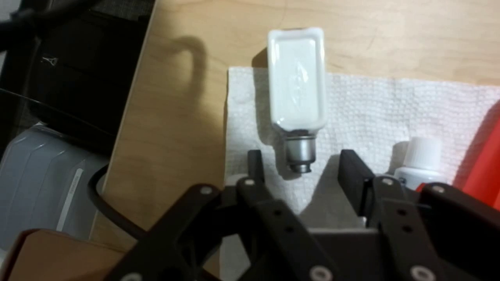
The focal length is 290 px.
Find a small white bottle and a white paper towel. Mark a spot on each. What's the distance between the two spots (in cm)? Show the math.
Small white bottle: at (417, 173), depth ≈ 15.5 cm
White paper towel: at (386, 110), depth ≈ 17.3 cm
Difference in the image plane ≈ 3.7 cm
Depth difference = 17.3 - 15.5 = 1.8 cm
Total distance = √(difference in the image plane² + depth difference²) = √(3.7² + 1.8²) = 4.1 cm
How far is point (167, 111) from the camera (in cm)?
18.3
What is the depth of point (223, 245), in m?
0.18
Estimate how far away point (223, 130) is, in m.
0.18
